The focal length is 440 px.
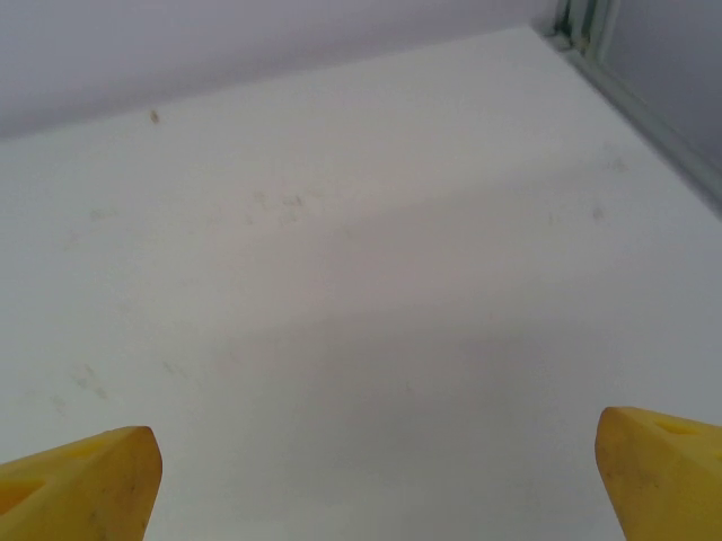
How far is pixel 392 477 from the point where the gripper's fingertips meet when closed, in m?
0.099

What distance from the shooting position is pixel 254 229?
0.919ft

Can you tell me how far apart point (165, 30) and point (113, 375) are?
284 mm

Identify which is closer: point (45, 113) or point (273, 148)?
point (273, 148)

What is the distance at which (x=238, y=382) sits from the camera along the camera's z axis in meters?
0.215

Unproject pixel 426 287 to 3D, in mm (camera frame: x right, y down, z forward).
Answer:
(34, 10, 234)

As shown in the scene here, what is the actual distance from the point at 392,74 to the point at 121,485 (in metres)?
0.361

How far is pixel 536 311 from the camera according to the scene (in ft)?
0.705

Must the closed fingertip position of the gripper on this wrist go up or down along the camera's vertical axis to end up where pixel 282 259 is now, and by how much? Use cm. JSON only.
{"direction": "up", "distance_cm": 4.1}

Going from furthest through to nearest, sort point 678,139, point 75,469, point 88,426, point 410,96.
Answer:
point 410,96 → point 678,139 → point 88,426 → point 75,469

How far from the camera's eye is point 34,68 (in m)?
0.357

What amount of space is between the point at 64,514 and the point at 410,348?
161 millimetres

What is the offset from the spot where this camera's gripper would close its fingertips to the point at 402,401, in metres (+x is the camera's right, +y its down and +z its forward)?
(0.016, 0.024, 0.104)

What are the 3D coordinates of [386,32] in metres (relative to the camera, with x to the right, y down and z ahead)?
(0.021, -0.214, 0.393)

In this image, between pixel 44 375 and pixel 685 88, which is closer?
pixel 44 375

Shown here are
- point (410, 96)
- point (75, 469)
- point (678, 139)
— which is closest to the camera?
point (75, 469)

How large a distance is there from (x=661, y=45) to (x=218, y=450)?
0.405 metres

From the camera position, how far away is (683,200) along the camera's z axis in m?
0.245

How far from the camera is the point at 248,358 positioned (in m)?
0.222

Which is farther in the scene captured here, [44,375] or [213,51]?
[213,51]

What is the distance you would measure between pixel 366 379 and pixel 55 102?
37.6 centimetres

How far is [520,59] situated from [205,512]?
0.380 m

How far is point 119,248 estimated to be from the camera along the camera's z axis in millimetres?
288

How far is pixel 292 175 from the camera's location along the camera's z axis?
0.308 meters

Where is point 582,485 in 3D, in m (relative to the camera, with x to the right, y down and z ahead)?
(0.084, 0.083, 0.167)

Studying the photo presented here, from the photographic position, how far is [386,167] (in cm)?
29.9

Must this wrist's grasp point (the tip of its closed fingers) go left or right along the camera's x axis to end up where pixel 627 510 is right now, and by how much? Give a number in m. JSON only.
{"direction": "right", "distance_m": 0.050}
